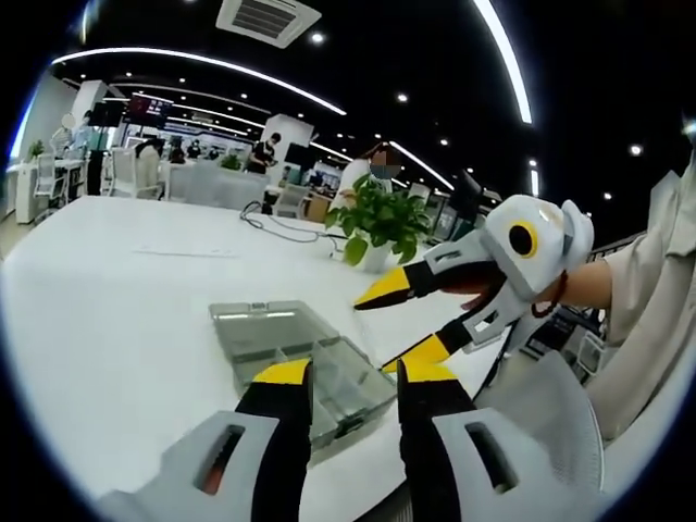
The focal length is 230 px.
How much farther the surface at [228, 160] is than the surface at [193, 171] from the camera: 69.7 inches.
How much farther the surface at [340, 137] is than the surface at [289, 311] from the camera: 202.6 inches.
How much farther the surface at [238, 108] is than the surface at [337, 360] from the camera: 165.6 inches.
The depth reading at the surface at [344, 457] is 6.5 inches.
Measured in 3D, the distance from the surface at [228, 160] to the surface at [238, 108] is 135.8 inches.
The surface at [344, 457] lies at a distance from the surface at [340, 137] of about 250.4 inches.
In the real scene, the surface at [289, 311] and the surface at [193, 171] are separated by 40.1 inches, point to point.
